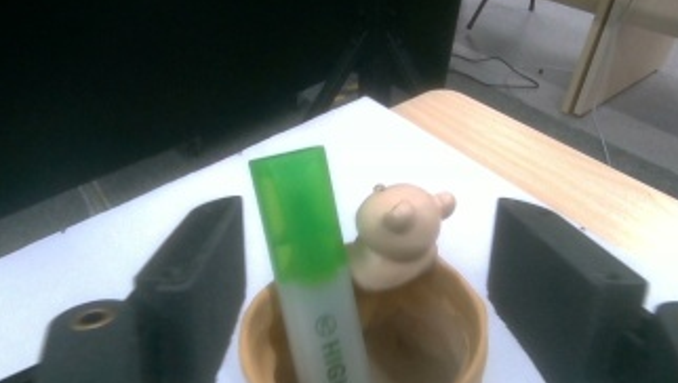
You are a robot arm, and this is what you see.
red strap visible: NO
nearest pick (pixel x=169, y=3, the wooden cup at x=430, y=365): the wooden cup at x=430, y=365
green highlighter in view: YES
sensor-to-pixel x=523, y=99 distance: 164.5 cm
